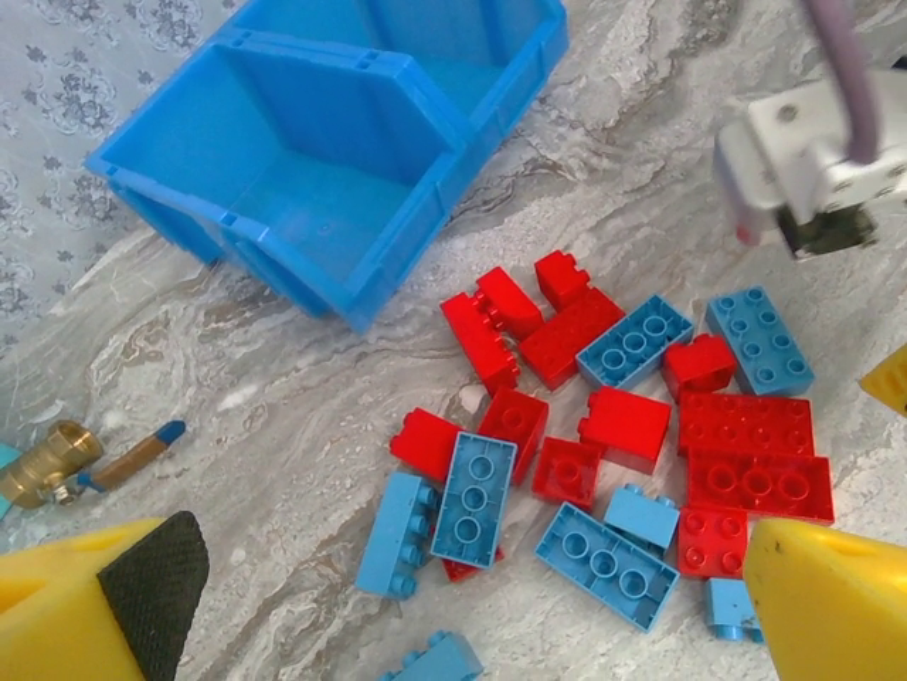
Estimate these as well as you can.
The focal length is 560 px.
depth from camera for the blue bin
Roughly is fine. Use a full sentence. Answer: The blue bin is at a depth of 0.50m.
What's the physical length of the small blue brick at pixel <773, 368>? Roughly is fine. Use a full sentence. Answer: The maximum extent of the small blue brick at pixel <773, 368> is roughly 0.06m.
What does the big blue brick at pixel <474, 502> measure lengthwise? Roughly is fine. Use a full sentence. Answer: The length of the big blue brick at pixel <474, 502> is about 0.06m.
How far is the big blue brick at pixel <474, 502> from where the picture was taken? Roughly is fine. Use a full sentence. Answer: Along the camera's viewing axis, the big blue brick at pixel <474, 502> is 0.29m out.
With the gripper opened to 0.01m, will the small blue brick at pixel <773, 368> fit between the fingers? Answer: No.
